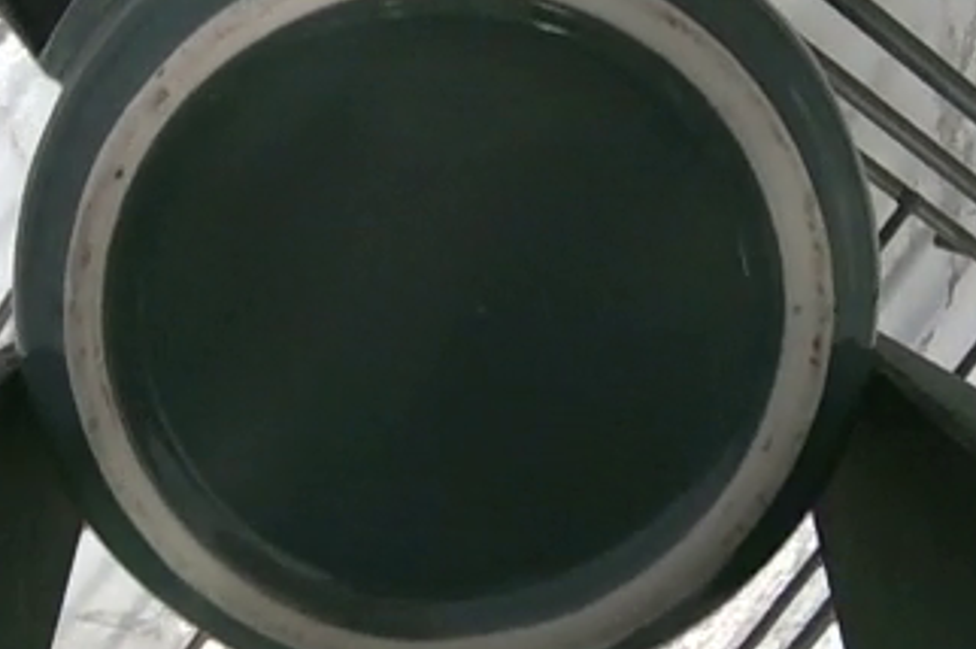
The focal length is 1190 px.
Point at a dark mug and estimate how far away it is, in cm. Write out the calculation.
Location: (450, 250)
Opposite edges: (22, 225), (872, 341)
Size in the image = √((872 − 22)² + (341 − 225)²) = 858 px
True size ≈ 8.4 cm
Depth = focal length × true size ÷ size in the image = 1190 × 8.4 ÷ 858 = 11.7 cm
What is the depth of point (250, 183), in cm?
11.4
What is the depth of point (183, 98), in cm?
11.1
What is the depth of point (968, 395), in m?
0.11
